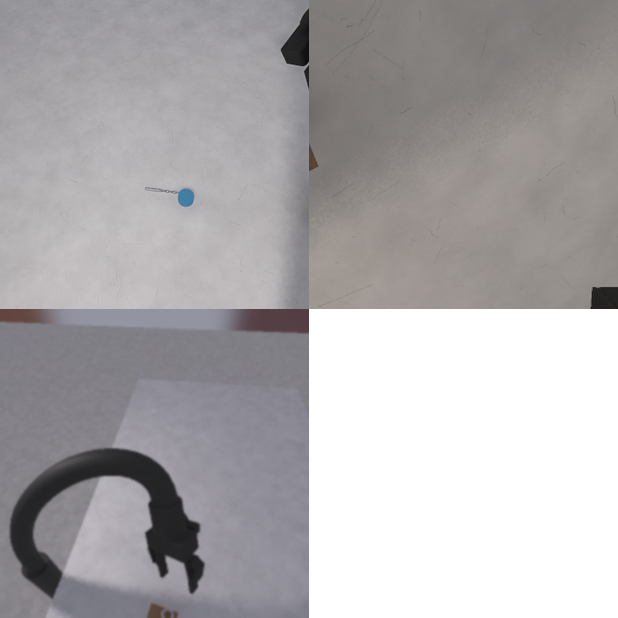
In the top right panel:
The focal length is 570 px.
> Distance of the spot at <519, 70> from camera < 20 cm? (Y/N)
N
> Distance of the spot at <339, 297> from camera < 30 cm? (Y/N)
N
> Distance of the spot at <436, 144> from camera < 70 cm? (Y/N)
Y
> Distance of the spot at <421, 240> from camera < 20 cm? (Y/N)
N
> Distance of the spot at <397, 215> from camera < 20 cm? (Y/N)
N
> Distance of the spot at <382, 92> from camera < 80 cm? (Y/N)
Y
